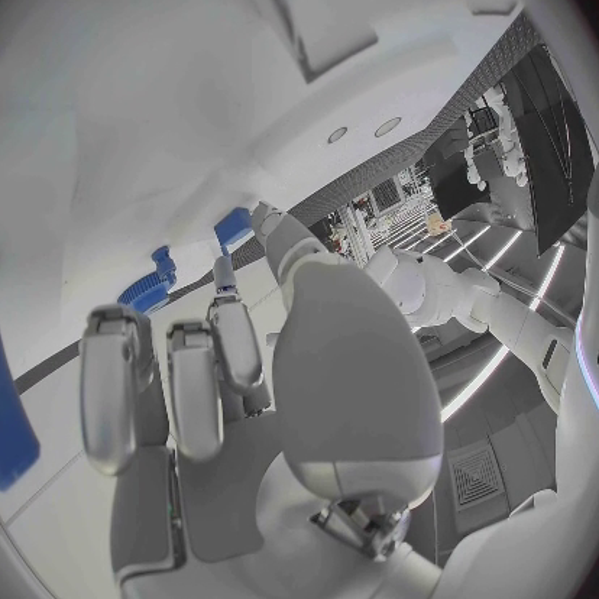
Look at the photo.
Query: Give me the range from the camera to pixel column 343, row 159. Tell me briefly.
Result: It's about 0.155 m away.
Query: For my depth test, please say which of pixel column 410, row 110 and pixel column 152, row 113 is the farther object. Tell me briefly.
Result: Probably pixel column 410, row 110.
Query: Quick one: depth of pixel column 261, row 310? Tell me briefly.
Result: About 1.296 m.
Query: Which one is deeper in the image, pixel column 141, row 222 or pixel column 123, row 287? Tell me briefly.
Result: Pixel column 123, row 287 lies farther out.
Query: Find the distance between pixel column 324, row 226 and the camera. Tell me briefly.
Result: That's 1.646 m.
